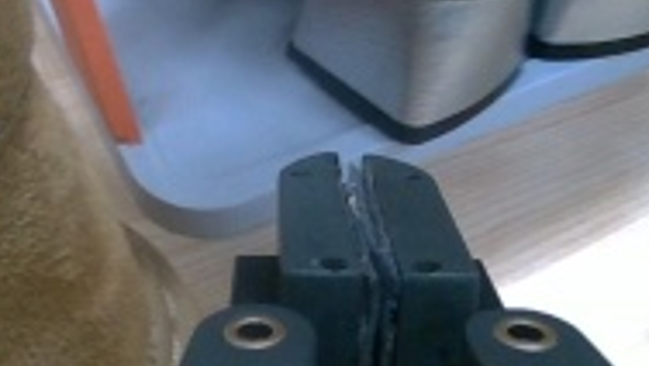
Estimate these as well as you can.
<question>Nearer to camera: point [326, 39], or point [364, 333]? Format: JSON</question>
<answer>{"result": "point [364, 333]"}</answer>
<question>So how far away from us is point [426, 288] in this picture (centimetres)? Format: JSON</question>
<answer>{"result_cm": 8}</answer>
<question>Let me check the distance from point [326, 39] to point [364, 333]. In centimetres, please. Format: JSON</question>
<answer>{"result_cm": 13}</answer>
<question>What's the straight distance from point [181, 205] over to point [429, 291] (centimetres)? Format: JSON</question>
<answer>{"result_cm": 11}</answer>
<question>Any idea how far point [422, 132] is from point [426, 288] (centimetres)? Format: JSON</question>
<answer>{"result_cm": 11}</answer>
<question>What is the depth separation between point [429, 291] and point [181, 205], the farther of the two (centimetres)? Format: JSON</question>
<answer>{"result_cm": 10}</answer>
